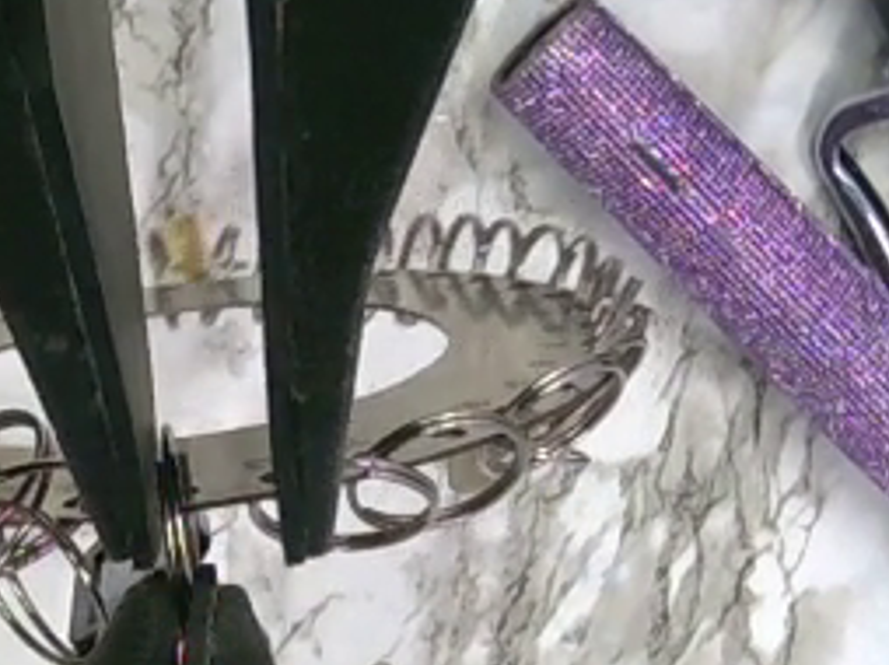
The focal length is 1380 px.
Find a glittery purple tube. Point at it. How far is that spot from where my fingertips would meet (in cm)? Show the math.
Where the fingertips would meet: pixel (190, 613), depth ≈ 14.9 cm
Glittery purple tube: pixel (834, 337), depth ≈ 37.4 cm
Forward = object depth − fingertip depth = 37.4 − 14.9 = 22.5 cm
Right of the fingertips ≈ 16.7 cm
Down from the fingertips ≈ -4.5 cm
Distance = √(forward² + right² + down²) = √(22.5² + 16.7² + (-4.5)²) = 28.4 cm
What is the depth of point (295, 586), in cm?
41.0
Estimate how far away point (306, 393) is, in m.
0.120
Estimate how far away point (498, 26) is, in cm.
38.4
